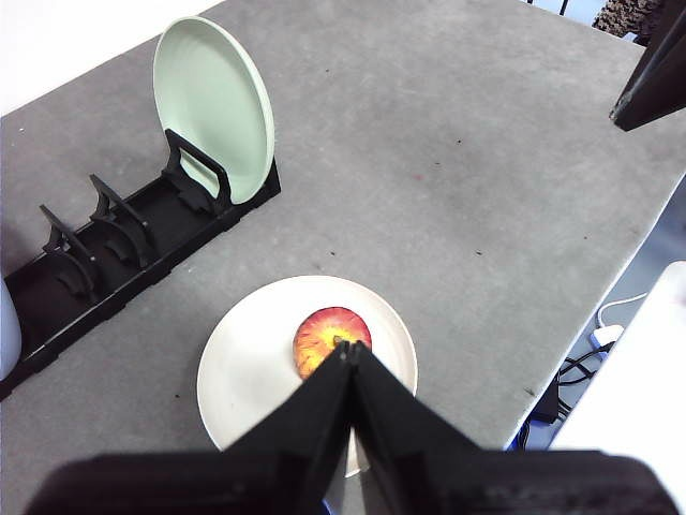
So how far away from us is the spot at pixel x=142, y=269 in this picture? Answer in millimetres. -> 522 mm
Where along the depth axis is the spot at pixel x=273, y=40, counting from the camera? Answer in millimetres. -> 808 mm
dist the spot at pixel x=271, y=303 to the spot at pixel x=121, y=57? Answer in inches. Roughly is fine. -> 22 in
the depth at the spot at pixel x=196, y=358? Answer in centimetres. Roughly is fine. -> 48 cm
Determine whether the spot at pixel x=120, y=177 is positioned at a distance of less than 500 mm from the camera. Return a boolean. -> False
